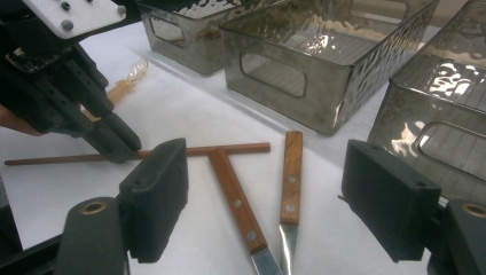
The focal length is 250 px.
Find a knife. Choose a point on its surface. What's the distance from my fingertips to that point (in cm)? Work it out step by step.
Where the fingertips would meet: at (262, 152), depth ≈ 11.2 cm
Knife: at (250, 232), depth ≈ 16.7 cm
Ahead = object depth - fingertip depth = 16.7 - 11.2 = 5.5 cm
Right of the fingertips ≈ -0.4 cm
Down from the fingertips ≈ 5.7 cm
Distance = √(ahead² + right² + down²) = √(5.5² + (-0.4)² + 5.7²) = 7.9 cm
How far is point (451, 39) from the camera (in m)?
0.328
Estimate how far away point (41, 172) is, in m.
0.228
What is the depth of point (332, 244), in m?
0.170
